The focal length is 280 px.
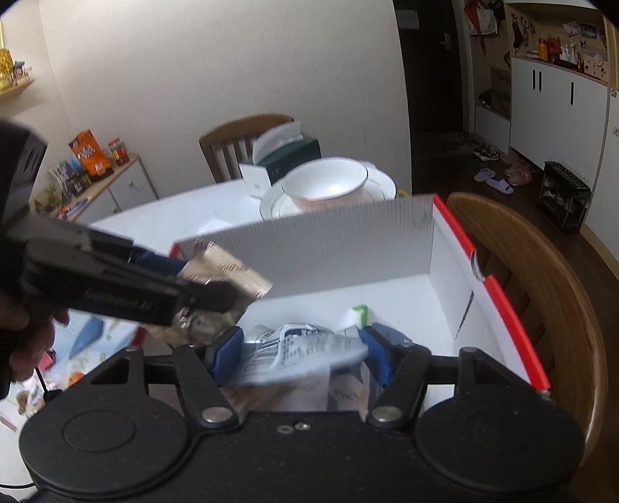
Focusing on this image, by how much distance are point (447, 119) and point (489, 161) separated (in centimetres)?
75.6

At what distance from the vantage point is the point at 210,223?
520mm

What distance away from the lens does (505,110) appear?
1.71 meters

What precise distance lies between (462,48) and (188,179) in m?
2.71

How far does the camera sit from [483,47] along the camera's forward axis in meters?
1.64

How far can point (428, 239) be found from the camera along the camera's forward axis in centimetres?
28.9

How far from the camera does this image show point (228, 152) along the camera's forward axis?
47.81 inches

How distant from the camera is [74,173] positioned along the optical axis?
1044 millimetres

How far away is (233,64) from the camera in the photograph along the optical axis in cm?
96.0

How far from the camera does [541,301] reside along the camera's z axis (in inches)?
10.74

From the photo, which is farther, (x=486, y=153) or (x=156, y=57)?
(x=486, y=153)

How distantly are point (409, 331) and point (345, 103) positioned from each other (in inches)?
43.40

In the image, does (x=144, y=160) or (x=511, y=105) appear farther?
(x=511, y=105)

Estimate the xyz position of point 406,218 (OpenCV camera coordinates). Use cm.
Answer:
(10.4, -4.6, 27.4)

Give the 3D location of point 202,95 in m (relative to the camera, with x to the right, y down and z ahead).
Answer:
(-0.436, -0.730, 1.042)

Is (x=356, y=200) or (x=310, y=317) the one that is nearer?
(x=310, y=317)

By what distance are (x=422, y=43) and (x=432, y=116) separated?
76.8 cm

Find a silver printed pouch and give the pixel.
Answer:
(300, 348)
